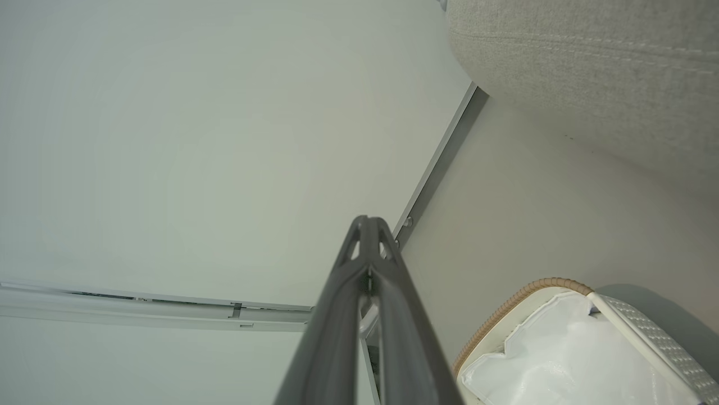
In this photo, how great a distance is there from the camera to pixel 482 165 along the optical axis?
0.640 metres

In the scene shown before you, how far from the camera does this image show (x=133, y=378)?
566 millimetres

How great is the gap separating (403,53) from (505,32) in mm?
373

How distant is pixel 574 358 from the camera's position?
0.349 metres

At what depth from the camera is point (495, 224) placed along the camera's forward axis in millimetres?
573

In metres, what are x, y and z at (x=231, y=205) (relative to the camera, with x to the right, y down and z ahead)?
(-0.309, 0.010, 0.666)

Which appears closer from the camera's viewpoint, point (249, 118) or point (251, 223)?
point (249, 118)

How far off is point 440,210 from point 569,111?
54.6 cm

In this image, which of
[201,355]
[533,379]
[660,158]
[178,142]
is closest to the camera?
[660,158]

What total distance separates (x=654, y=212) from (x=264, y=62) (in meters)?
0.656

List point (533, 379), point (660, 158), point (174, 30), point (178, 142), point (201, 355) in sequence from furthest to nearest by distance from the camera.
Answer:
1. point (201, 355)
2. point (178, 142)
3. point (174, 30)
4. point (533, 379)
5. point (660, 158)

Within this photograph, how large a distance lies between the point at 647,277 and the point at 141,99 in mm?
841

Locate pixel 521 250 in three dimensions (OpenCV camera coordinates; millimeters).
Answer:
(302, 91, 508)

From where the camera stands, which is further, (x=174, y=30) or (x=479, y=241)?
(x=479, y=241)

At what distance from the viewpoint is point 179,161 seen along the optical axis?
22.81 inches

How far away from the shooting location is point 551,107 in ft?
0.775

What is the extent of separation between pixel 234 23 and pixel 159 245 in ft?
1.772

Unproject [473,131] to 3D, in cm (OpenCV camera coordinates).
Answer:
(29.0, -17.6, 69.2)

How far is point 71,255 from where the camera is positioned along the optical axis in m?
0.628

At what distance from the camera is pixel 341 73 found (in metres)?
0.563

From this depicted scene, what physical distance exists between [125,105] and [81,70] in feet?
0.267

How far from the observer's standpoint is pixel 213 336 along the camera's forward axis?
2.295 feet

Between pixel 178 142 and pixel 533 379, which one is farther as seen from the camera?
pixel 178 142
